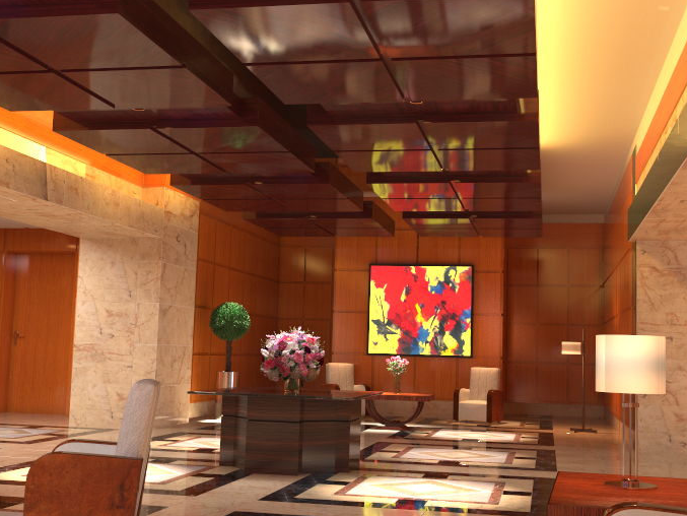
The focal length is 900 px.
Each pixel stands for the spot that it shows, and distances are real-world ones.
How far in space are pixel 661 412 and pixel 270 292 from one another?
980 centimetres

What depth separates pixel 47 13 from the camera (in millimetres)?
5971

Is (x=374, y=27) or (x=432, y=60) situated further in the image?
(x=432, y=60)

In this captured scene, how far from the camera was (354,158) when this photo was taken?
32.6 ft

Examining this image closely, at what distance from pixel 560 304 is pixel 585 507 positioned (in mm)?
15175

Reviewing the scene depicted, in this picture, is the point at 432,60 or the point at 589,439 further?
the point at 589,439

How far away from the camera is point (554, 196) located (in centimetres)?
1672

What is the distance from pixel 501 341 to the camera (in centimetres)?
1658

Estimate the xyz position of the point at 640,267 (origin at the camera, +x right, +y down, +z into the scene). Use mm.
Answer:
(3883, 126, 11626)

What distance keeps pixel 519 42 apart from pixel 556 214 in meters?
13.1

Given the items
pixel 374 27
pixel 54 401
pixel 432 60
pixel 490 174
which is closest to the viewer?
pixel 374 27

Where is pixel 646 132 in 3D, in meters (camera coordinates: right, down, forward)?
(3.55, -1.47, 10.43)

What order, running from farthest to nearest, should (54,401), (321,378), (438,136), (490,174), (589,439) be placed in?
(321,378), (54,401), (589,439), (490,174), (438,136)

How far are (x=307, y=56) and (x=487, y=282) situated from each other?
10.8m

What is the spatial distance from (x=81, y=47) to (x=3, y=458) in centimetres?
461

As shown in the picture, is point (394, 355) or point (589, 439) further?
point (394, 355)

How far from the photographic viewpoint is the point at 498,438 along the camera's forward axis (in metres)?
12.8

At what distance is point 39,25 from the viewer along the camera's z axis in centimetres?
614

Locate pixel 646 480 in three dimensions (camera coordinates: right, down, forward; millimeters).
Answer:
(1564, 1148, 4583)

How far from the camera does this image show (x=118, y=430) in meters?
12.5

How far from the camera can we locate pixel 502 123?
26.9 feet

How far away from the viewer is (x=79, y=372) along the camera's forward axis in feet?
43.3

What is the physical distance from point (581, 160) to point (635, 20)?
19.1ft
